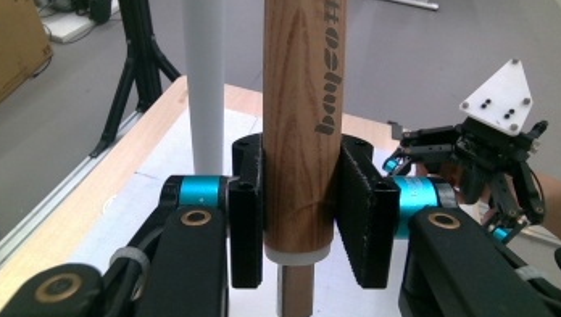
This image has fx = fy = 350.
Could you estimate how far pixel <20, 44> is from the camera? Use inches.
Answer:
58.9 in from the camera.
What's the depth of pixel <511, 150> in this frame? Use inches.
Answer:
That's 13.5 in.
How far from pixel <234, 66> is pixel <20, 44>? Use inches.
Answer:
Around 38.7 in.
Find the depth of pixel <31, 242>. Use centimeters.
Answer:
I'd estimate 43.8 cm.
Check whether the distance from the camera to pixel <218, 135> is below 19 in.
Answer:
Yes.
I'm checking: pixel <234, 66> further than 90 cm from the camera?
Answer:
Yes.
